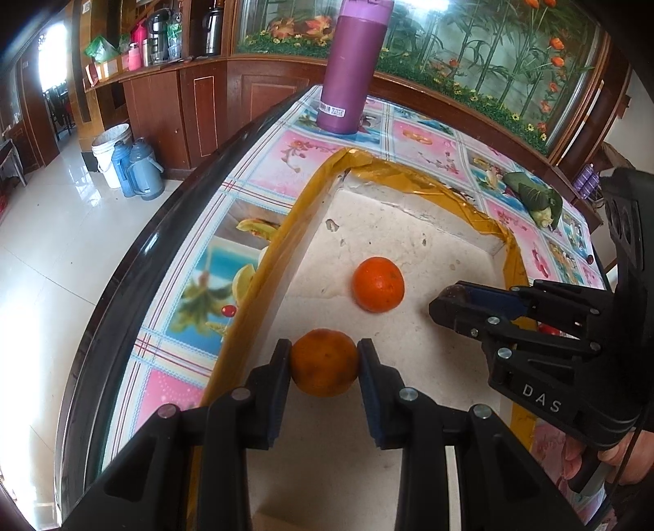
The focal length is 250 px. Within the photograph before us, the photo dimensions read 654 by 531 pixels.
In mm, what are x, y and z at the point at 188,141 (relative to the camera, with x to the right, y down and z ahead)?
(-714, -742, 1043)

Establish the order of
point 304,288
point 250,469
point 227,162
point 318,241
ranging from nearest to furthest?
point 250,469 → point 304,288 → point 318,241 → point 227,162

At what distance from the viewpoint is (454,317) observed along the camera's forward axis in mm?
137

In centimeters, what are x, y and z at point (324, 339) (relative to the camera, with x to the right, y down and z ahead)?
(0.1, 2.5, 10.8)

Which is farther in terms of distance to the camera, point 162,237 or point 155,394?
point 162,237

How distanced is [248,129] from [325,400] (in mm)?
318

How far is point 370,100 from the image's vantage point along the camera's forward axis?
38.2 centimetres

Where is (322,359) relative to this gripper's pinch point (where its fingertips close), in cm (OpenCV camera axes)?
(0.0, -0.2, -2.8)

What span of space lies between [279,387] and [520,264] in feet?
0.72

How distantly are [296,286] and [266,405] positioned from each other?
97 millimetres

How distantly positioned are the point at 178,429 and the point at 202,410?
1.5cm

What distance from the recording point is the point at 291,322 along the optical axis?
151mm

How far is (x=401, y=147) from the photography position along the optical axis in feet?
1.04

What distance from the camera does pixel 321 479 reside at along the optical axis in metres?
0.10

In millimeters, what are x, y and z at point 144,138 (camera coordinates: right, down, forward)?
(-1022, -819, 984)

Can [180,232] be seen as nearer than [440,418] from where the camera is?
No

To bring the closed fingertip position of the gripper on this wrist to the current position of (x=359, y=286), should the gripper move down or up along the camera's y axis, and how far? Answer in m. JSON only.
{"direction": "up", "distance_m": 0.032}

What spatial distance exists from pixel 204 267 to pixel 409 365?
6.00 inches

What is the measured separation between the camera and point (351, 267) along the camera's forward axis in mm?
180

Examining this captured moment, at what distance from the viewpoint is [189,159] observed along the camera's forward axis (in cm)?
113.5

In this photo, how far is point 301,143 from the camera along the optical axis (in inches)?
10.65

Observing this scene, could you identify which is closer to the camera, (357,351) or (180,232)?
(357,351)

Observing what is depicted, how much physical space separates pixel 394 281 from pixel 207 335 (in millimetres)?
118

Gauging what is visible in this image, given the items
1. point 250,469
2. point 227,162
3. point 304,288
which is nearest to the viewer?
point 250,469

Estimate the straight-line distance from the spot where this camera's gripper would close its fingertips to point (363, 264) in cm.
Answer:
5.7

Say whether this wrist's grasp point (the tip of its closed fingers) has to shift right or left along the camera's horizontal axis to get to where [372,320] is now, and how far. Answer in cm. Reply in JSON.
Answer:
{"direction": "right", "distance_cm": 3.3}

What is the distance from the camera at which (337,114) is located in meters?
0.28
